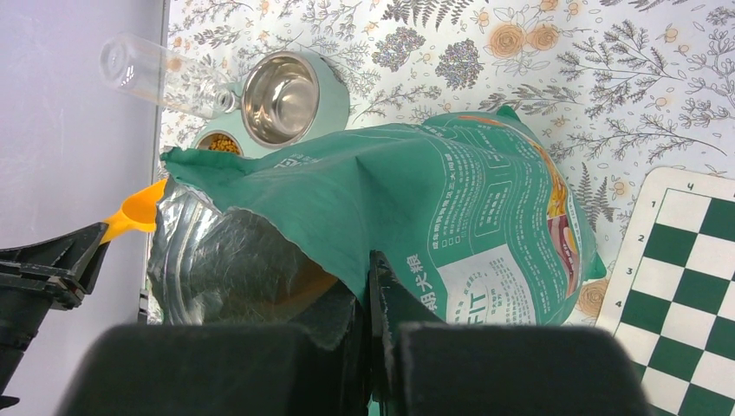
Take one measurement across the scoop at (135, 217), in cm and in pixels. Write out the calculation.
True size ≈ 5.2 cm
Edges: (126, 198), (143, 231)
Size in the image = √((143 - 126)² + (231 - 198)²) = 37 px
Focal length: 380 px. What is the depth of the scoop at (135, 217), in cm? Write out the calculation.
Distance from the camera = focal length · true size / size in the image = 380 · 5.2 / 37 = 53.4 cm
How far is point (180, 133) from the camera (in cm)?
67.5
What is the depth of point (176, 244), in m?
0.16
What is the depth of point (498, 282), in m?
0.21
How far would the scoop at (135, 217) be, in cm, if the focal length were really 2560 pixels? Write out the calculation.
Distance from the camera = focal length · true size / size in the image = 2560 · 5.2 / 37 = 359.8 cm
